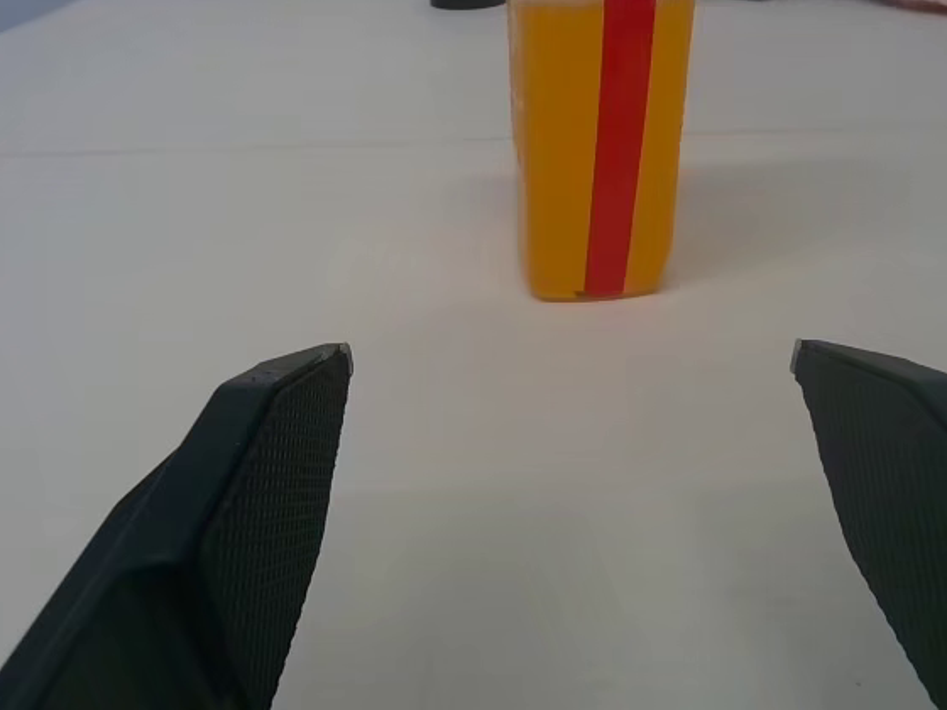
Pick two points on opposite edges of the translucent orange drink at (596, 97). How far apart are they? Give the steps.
True span ≈ 4.5 cm
Edges: (511, 94), (683, 102)
Span in pixels = sqrt((683 - 511)^2 + (102 - 94)^2) = 172 px
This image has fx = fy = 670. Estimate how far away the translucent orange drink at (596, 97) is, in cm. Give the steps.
Distance = focal length * true span / span in pixels = 670 * 4.5 / 172 = 17.5 cm
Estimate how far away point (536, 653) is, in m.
0.112
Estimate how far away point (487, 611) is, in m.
0.115
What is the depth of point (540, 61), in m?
0.165
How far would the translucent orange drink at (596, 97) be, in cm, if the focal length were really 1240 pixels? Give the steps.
Distance = focal length * true span / span in pixels = 1240 * 4.5 / 172 = 32.4 cm
